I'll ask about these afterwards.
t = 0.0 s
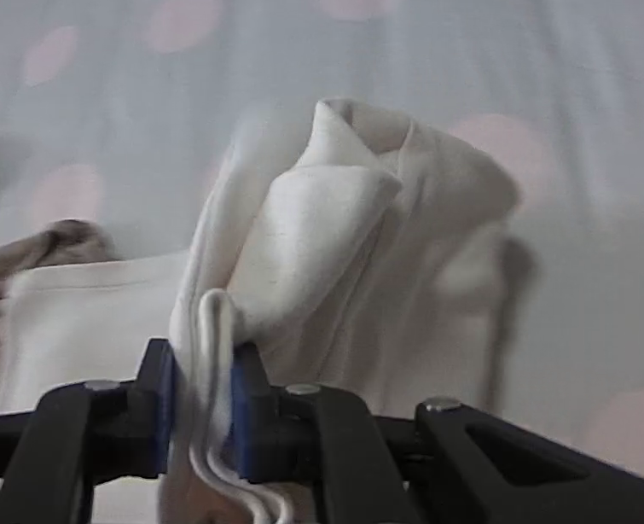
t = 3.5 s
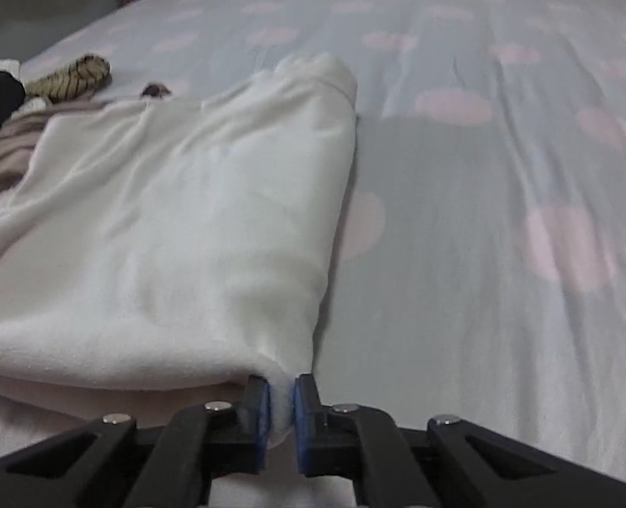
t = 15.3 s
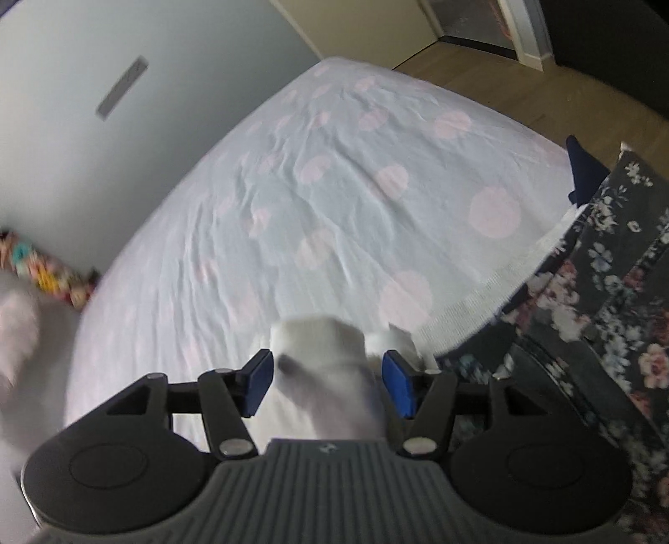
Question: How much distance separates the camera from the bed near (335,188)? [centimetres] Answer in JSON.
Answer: {"estimate_cm": 49.5}

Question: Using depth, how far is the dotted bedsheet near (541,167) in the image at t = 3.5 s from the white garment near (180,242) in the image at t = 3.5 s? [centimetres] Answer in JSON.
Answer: {"estimate_cm": 25.1}

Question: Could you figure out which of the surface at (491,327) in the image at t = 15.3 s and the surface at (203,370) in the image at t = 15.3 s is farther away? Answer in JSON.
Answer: {"estimate": "surface at (203,370) in the image at t = 15.3 s"}

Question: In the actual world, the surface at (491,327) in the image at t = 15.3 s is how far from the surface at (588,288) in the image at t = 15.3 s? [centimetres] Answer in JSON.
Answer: {"estimate_cm": 6.9}

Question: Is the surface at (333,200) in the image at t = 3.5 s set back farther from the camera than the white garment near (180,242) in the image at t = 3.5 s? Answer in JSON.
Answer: {"estimate": true}

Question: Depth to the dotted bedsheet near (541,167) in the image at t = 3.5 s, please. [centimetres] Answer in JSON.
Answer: {"estimate_cm": 30.2}

